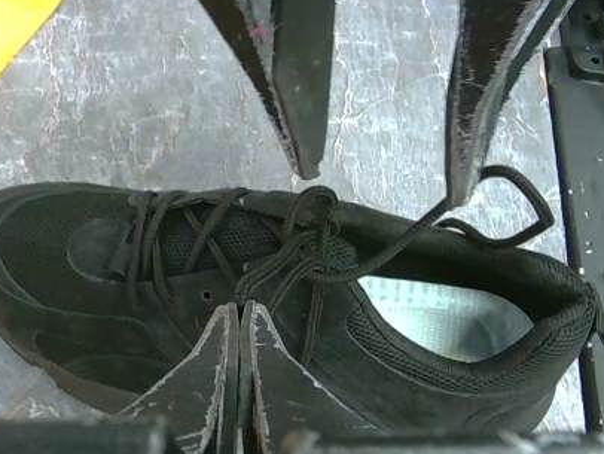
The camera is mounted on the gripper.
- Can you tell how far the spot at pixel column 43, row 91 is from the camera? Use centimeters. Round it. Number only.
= 35
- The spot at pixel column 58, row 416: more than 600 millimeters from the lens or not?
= No.
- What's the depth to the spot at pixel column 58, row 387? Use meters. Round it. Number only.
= 0.28
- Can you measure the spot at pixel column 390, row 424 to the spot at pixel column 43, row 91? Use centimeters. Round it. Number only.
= 28
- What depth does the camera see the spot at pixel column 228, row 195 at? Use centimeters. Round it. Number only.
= 23
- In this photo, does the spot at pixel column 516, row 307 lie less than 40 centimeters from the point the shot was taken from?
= Yes.
